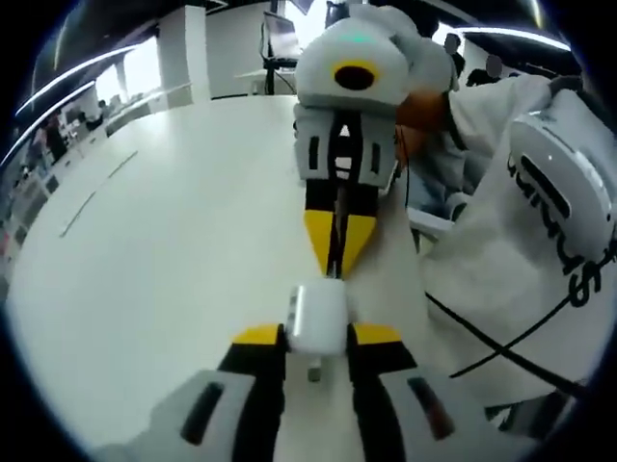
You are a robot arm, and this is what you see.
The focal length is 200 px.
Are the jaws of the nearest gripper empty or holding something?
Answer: They are holding a small object between their tips.
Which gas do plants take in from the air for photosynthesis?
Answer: Carbon dioxide
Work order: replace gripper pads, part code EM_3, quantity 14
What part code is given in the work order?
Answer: EM_3
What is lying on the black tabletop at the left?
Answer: The tabletop is white, not black; a thin strip lies on it.
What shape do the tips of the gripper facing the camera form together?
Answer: Triangle
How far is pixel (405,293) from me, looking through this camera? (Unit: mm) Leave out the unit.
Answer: 156
